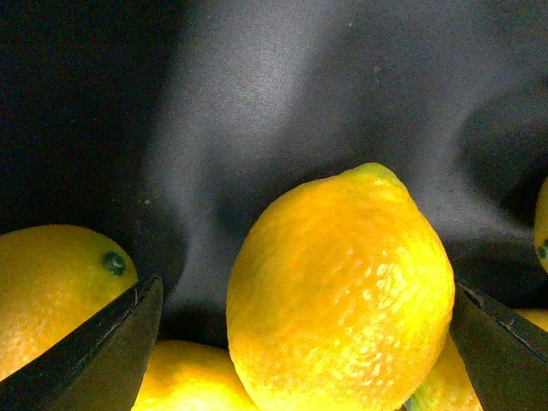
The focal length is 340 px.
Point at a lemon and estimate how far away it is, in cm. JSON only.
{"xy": [341, 294], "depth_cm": 8.0}
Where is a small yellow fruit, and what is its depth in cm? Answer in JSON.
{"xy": [189, 376], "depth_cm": 12.6}
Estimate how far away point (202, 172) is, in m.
0.125
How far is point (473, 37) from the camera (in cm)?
10.1
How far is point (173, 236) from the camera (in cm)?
13.5
